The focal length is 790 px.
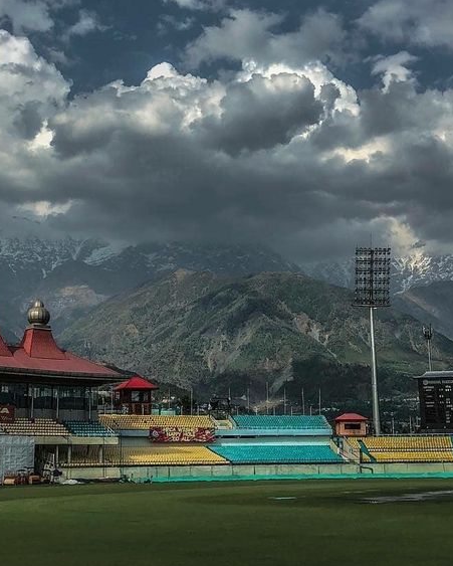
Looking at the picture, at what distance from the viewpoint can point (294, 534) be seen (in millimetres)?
29580

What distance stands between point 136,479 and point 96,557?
176 ft

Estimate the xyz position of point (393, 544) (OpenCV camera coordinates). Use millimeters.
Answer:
(5411, 8476, 26161)

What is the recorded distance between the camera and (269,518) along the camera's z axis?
119 ft

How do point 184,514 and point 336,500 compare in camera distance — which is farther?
point 336,500

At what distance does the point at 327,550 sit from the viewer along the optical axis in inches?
975

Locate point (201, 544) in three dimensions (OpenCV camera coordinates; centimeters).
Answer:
(-84, 871, 2680)

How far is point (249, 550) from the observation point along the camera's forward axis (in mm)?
25097

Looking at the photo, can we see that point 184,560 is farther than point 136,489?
No

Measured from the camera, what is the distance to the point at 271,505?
145 ft

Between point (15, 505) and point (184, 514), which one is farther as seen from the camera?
point (15, 505)

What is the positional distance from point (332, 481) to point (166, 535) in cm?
4554

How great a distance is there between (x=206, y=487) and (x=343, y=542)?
39.4 meters

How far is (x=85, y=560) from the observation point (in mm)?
23070

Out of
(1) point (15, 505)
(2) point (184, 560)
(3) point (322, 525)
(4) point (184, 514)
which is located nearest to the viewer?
(2) point (184, 560)

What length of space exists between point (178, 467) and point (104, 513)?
40222 mm

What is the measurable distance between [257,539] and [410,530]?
20.6 feet

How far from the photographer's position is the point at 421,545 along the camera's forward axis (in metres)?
25.8

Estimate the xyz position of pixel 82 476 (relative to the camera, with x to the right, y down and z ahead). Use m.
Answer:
(-13.86, 18.58, 77.01)

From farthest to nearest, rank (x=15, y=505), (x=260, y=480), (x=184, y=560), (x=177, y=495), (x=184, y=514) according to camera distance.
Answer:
(x=260, y=480), (x=177, y=495), (x=15, y=505), (x=184, y=514), (x=184, y=560)

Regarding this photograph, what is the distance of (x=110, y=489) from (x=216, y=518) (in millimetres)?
28244

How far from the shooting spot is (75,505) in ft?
151

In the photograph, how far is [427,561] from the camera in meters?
22.3
